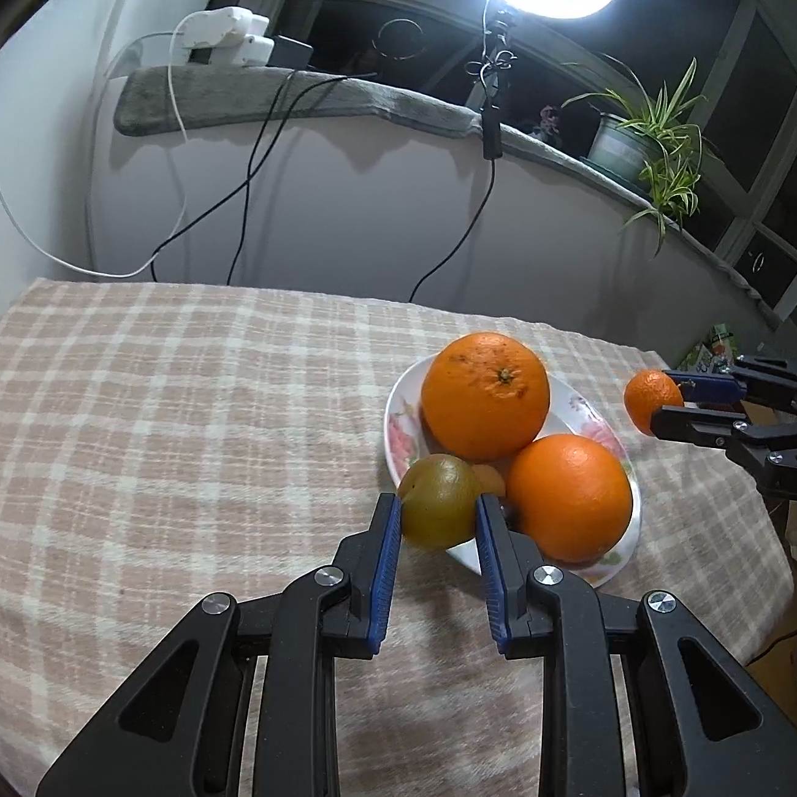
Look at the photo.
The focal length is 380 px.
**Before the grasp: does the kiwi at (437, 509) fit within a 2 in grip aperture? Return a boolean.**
True

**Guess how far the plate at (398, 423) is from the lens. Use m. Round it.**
0.21 m.

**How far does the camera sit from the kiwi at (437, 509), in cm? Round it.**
12 cm.

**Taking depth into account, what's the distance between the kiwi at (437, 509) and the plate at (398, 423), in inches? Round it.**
4 in.

